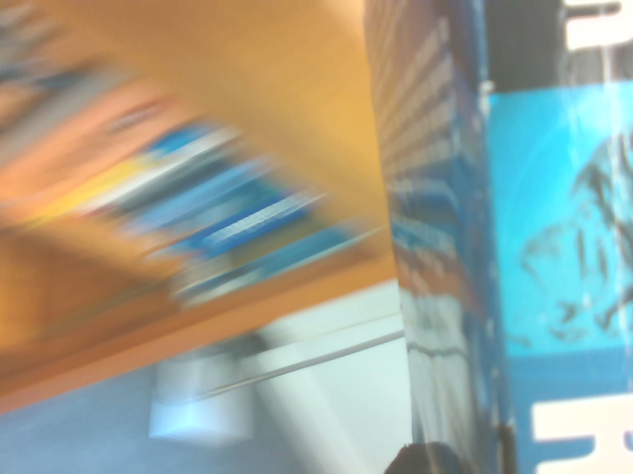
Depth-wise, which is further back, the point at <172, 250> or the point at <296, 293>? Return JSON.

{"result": "point at <172, 250>"}

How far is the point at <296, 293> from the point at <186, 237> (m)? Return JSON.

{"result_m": 0.108}

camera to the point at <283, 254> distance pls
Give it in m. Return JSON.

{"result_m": 0.435}

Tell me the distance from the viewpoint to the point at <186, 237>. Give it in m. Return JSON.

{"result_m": 0.468}

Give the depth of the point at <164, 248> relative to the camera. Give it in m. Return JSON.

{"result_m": 0.485}

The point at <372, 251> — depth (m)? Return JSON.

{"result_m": 0.382}

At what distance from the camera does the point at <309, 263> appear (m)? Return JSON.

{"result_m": 0.420}

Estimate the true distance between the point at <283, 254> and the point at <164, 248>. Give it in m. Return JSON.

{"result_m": 0.110}

